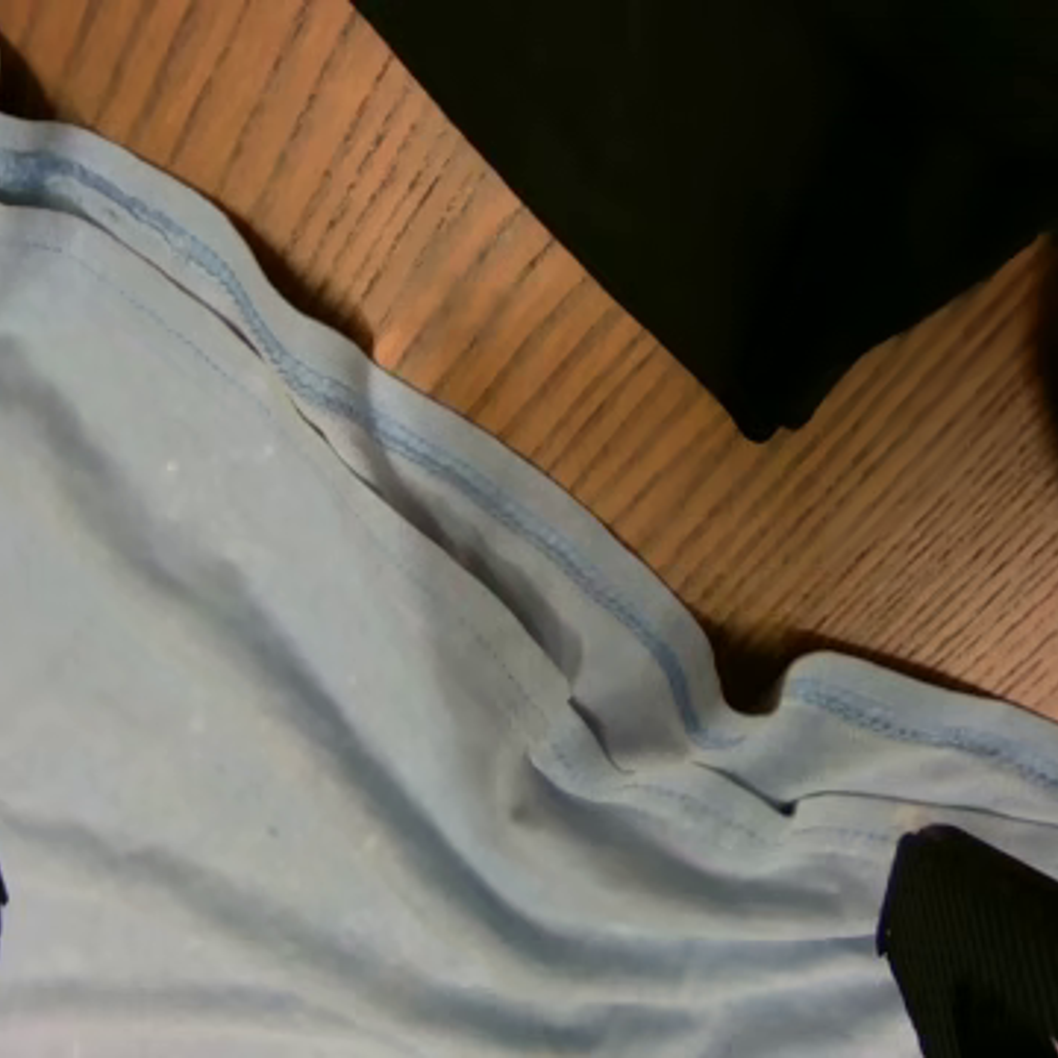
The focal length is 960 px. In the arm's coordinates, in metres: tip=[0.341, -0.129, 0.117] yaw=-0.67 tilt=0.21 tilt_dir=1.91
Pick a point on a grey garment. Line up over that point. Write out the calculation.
Grey garment: at (16, 548)
Where the gripper would land: (542, 510)
Error right in the image ≈ -0.132 m
Error up in the image ≈ -0.017 m
Image right, in the arm's axes = (cos(yaw), sin(yaw)) = (cos(-0.67), sin(-0.67)) = (0.784, -0.621)
Image up, in the arm's axes = (-sin(yaw), cos(yaw)) = (0.621, 0.784)
Move = error right * image right + error up * image up = -0.132 * (0.784, -0.621) + (-0.017) * (0.621, 0.784) = (-0.114, 0.069) m
Goal = tip + move = (0.341, -0.129) + (-0.114, 0.069) = (0.227, -0.060) m
Distance to move = sqrt((-0.114)^2 + 0.069^2) = 0.133 m
Lined up already (within 0.02 m)? 0.133 >= 0.02, so no
